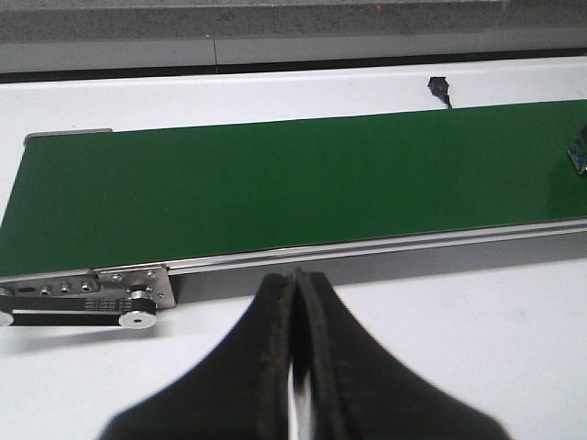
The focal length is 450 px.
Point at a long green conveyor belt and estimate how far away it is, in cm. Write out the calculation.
Pixel: (129, 197)
Edges: (7, 208), (566, 153)
Size in pixels = sqrt((566 - 7)^2 + (208 - 153)^2) = 562 px
Real size: about 49.6 cm
Depth = focal length * real size / size in pixels = 450 * 49.6 / 562 = 39.7 cm
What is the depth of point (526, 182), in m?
0.405
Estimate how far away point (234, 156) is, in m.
0.413
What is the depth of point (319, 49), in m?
0.599
